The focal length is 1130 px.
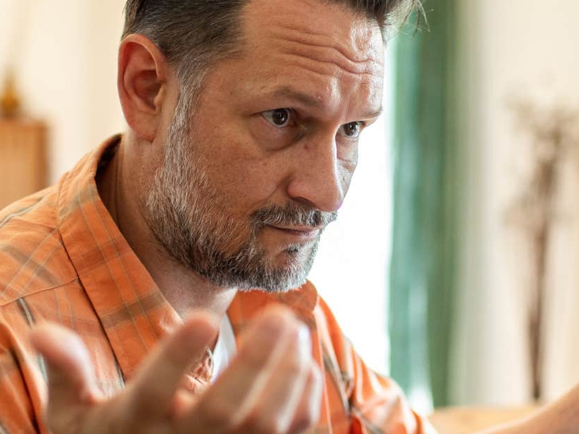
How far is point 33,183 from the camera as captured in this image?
6949mm

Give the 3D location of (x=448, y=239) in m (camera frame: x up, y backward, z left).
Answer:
(-0.08, -3.89, -0.55)

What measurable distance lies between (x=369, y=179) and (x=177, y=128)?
3.42m

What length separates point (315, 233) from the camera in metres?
1.30

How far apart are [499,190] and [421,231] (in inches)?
13.9

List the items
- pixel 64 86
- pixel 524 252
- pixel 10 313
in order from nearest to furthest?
pixel 10 313, pixel 524 252, pixel 64 86

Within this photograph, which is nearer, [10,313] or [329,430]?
[10,313]

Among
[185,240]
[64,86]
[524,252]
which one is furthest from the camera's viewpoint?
[64,86]

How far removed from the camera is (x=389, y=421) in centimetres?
135

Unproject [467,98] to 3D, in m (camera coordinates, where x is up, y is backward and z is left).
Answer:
(0.41, -3.90, -0.62)

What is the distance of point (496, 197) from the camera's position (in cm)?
379

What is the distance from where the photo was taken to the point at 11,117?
697 cm

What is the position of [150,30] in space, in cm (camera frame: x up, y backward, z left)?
(22, -133, 16)

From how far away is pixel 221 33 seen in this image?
1266 millimetres

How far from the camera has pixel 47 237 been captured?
1180 mm

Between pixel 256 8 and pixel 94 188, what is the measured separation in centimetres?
27

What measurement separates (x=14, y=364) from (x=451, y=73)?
3008 millimetres

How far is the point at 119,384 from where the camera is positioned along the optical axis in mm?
1132

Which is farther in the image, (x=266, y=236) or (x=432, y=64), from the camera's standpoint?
(x=432, y=64)

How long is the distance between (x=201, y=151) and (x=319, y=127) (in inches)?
5.3

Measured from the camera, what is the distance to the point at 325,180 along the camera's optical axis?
1264 millimetres

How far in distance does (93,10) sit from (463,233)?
376cm
